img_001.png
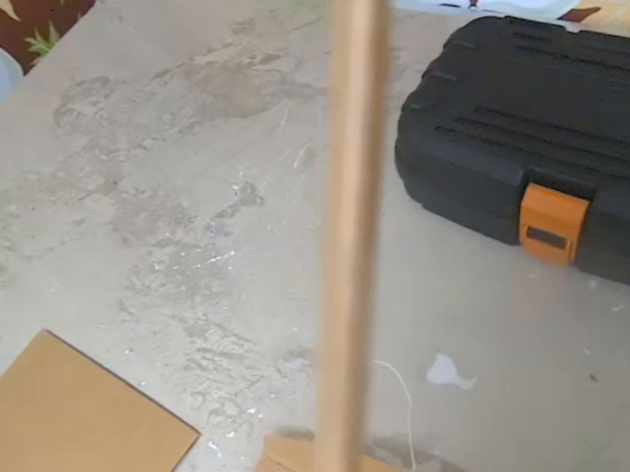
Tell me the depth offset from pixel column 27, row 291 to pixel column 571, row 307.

approximately -11.7cm

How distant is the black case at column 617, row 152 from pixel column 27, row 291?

approximately 45.4cm

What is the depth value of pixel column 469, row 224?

approximately 43.4cm

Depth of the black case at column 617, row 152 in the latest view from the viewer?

approximately 37.4cm

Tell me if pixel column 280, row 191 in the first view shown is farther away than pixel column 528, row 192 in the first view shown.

yes

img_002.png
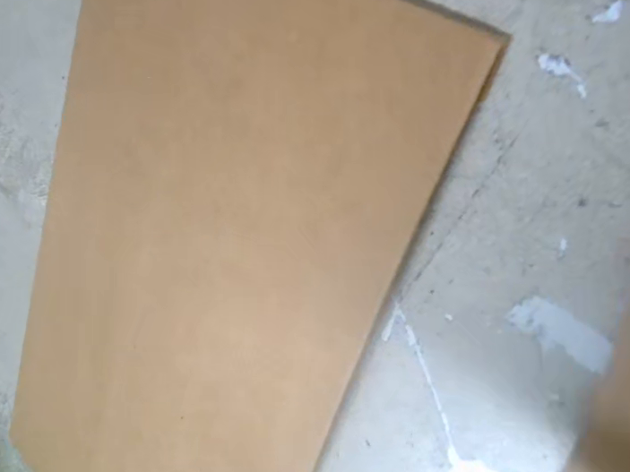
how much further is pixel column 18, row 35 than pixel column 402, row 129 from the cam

approximately 13.1cm

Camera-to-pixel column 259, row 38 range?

approximately 19.2cm

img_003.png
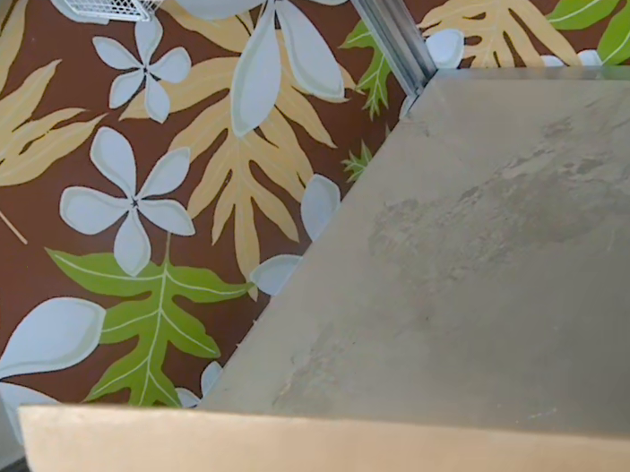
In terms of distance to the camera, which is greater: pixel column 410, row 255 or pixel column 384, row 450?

pixel column 410, row 255

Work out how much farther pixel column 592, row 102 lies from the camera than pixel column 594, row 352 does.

approximately 16.5cm

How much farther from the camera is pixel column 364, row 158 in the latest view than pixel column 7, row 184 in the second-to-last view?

55.6cm

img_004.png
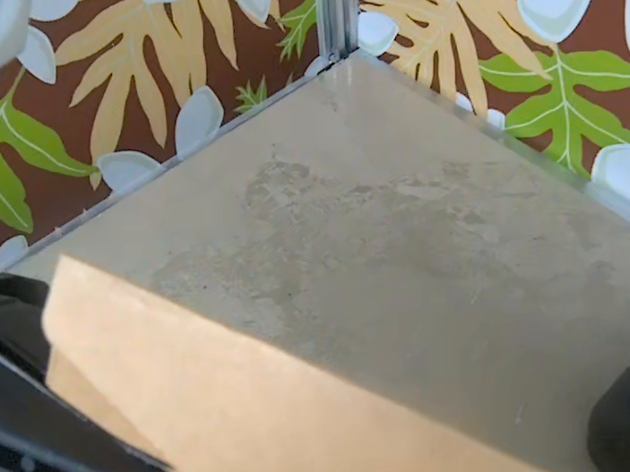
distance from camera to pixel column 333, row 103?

approximately 73.4cm

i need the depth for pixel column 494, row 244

approximately 57.2cm

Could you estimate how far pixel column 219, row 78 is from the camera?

approximately 75.3cm

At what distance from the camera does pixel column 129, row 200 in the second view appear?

approximately 23.5cm

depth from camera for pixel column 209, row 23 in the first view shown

approximately 69.6cm

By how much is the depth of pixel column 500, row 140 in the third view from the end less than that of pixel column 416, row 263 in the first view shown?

29.3cm

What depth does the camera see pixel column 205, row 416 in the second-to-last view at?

approximately 9.6cm

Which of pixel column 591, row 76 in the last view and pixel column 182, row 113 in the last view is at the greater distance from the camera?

pixel column 182, row 113 in the last view

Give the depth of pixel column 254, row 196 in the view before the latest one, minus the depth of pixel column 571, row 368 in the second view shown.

63.2cm

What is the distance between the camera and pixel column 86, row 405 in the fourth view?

approximately 10.8cm

